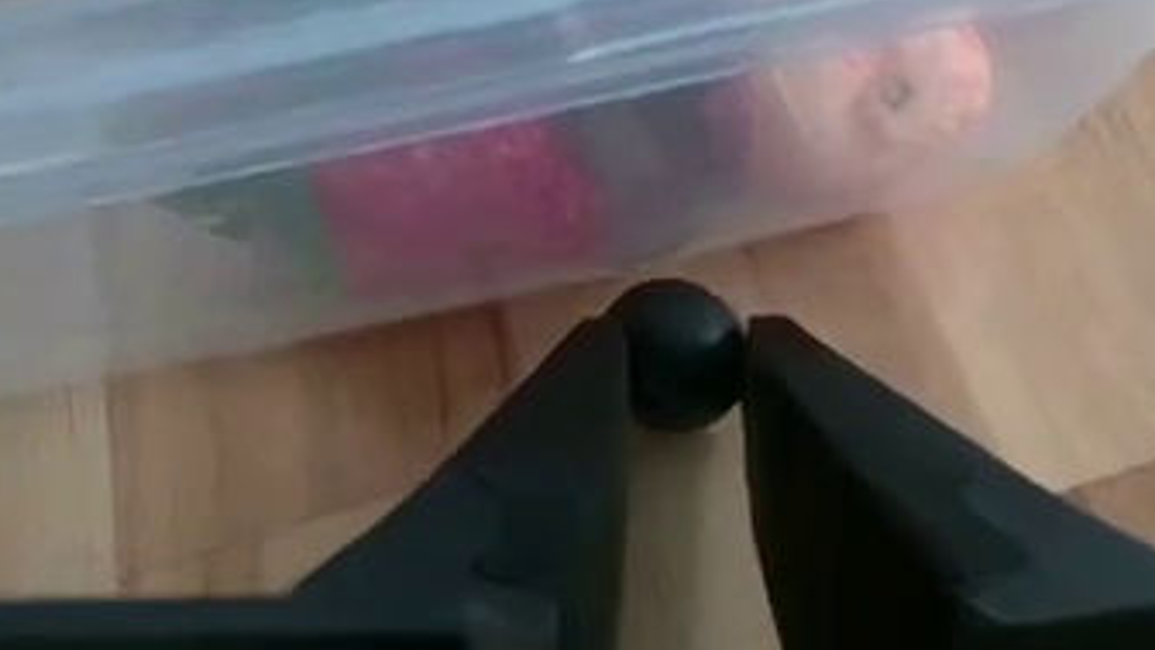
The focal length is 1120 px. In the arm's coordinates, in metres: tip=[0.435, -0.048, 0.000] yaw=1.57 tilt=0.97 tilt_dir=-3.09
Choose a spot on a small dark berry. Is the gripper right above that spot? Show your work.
Small dark berry: at (678, 352)
Spot straight below the gripper: (696, 365)
Gap right in the picture ≈ -0.002 m
Gap up in the picture ≈ 0.000 m
Picture right, in the arm's axes = (cos(yaw), sin(yaw)) = (cos(1.57), sin(1.57)) = (0.001, 1.000)
Picture up, in the arm's axes = (-sin(yaw), cos(yaw)) = (-1.000, 0.001)
Move = gap right · picture right + gap up · picture up = -0.002 · (0.001, 1.000) + 0.000 · (-1.000, 0.001) = (0.000, -0.002) m
Goal = tip + move = (0.435, -0.048) + (0.000, -0.002) = (0.435, -0.050) m
Length of the move = √(0.000² + (-0.002)²) = 0.002 m
Lined up (within 0.02 m)? 0.002 < 0.02, so yes
